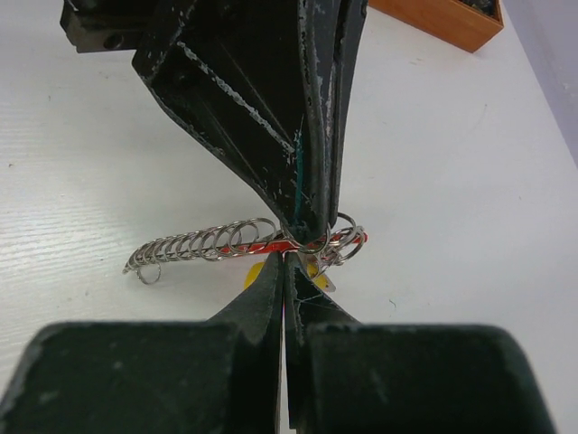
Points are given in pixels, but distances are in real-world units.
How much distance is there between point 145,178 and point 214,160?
0.184 feet

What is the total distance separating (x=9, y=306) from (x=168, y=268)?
0.309 feet

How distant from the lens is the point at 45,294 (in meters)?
0.22

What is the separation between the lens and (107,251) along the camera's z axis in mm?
241

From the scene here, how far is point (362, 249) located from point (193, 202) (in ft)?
0.51

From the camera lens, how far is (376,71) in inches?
15.82

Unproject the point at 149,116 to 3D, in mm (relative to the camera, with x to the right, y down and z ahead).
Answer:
(-112, -82, 281)

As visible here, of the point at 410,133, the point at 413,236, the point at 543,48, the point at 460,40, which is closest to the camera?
the point at 413,236

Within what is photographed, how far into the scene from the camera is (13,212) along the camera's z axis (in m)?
0.23

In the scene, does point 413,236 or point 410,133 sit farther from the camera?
point 410,133

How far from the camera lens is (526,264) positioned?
1.318ft

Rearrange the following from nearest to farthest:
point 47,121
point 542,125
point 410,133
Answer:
point 47,121 < point 410,133 < point 542,125

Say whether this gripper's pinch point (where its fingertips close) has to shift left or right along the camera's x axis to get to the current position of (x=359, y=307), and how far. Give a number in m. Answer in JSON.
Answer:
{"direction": "right", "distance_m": 0.063}

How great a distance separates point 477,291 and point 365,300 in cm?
13.9

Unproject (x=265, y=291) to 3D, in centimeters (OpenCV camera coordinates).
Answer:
(-0.7, 2.0, 9.8)

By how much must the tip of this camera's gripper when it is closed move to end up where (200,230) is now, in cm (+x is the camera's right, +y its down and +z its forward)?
(-6.5, -0.8, 11.6)

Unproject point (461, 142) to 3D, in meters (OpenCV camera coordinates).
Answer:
(0.209, -0.092, 0.423)

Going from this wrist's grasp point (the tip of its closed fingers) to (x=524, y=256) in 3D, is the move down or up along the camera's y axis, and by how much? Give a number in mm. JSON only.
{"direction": "down", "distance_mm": 27}

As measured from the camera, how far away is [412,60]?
1.424 feet

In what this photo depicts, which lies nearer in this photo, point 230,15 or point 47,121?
point 230,15

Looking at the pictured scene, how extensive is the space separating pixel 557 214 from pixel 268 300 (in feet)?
1.67

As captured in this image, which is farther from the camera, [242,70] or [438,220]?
[438,220]

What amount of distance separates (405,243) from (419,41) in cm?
28.2

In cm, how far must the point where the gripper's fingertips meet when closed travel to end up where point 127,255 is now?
14.6

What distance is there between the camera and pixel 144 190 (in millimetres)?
263

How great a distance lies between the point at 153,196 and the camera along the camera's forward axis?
0.26 meters

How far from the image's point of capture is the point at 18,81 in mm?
251
